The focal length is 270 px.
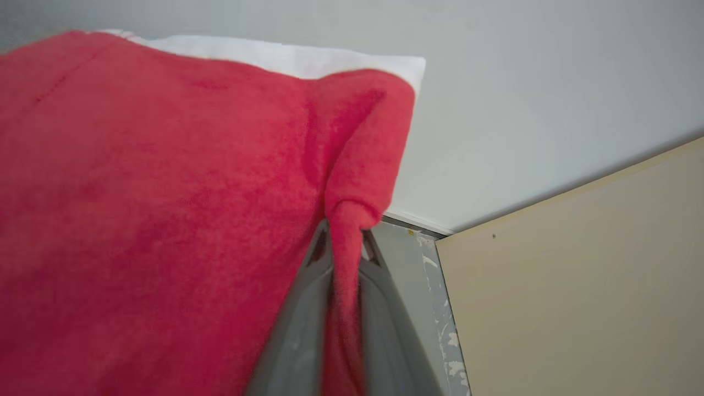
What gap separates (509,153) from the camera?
25.38 inches

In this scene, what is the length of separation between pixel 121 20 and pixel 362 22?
29.0 cm

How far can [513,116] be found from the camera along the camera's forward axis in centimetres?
54.3

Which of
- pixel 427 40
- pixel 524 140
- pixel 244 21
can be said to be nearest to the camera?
pixel 244 21

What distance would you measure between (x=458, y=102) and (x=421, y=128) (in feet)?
0.28

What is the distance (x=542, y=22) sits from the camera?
37.3 cm

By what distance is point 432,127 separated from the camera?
0.55 m

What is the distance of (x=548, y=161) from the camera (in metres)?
0.58

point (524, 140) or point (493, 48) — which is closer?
point (493, 48)

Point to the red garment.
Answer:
[164, 209]

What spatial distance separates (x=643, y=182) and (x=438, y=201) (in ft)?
1.50

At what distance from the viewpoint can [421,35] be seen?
0.37 meters

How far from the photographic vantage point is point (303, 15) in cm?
33.1

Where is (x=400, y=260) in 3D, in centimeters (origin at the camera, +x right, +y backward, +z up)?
(15.4, -83.6, -20.0)

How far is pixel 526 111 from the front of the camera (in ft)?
1.75

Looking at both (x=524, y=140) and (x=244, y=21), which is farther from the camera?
(x=524, y=140)

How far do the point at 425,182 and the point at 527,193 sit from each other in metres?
0.24

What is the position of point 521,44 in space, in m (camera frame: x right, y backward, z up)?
(0.258, -0.400, 0.231)

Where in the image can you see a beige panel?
(577, 275)
